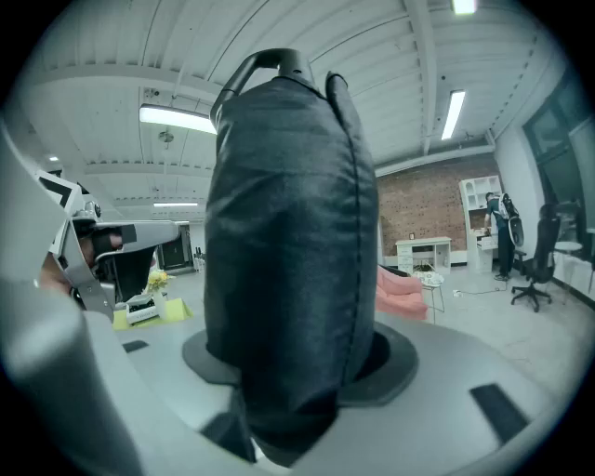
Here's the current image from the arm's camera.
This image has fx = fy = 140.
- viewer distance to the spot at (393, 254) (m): 3.11
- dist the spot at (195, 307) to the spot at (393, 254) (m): 4.63
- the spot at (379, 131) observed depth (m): 1.87
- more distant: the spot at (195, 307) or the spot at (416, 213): spot at (416, 213)
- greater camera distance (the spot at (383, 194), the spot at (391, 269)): spot at (383, 194)
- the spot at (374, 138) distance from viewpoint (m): 2.08
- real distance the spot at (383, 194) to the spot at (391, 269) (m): 2.39
